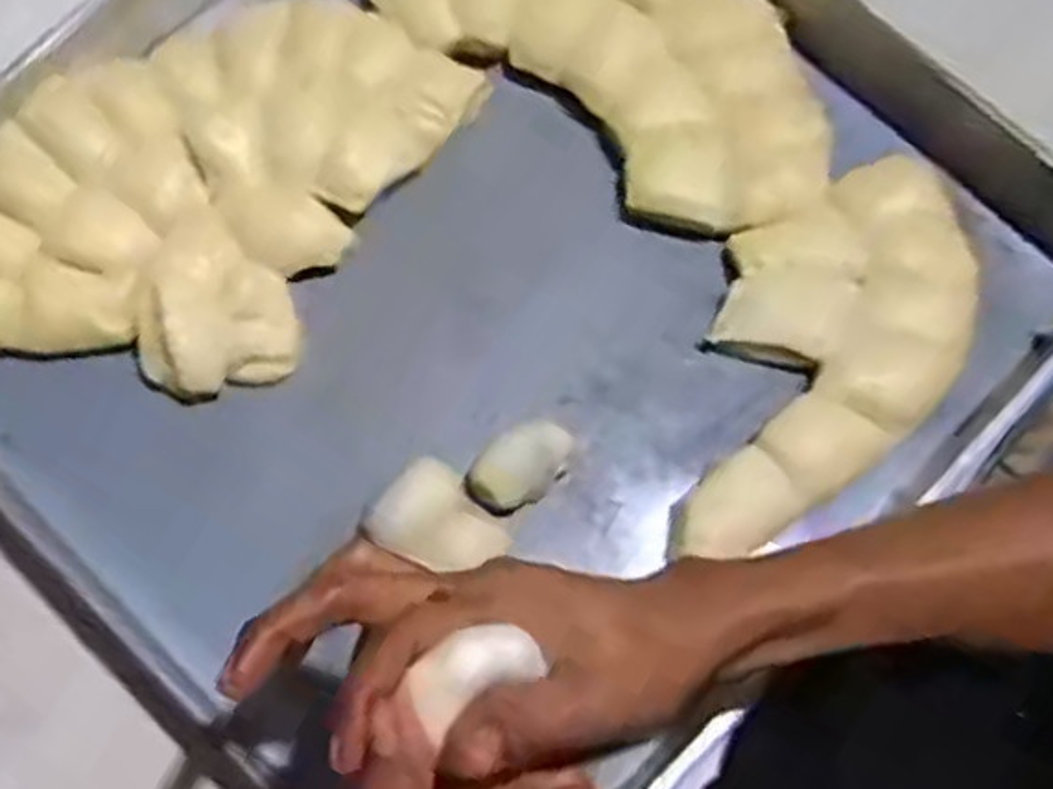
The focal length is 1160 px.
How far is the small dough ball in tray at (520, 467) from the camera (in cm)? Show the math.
Edges: (560, 424), (484, 510)
Actual size ≈ 5.3 cm
Size in pixels = √((560 - 484)² + (510 - 424)²) = 115 px
Distance = focal length · actual size / size in pixels = 1160 · 5.3 / 115 = 53.5 cm
